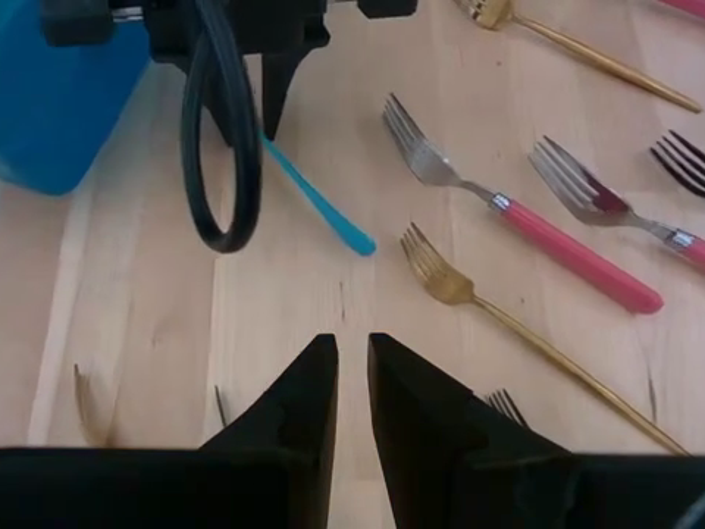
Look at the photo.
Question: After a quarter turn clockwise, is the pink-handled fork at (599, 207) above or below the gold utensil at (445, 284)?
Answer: below

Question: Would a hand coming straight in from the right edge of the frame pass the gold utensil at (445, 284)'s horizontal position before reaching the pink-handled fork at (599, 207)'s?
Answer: no

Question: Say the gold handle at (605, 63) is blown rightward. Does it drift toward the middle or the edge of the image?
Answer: the edge

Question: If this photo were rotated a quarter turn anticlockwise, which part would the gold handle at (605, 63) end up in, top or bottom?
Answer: top

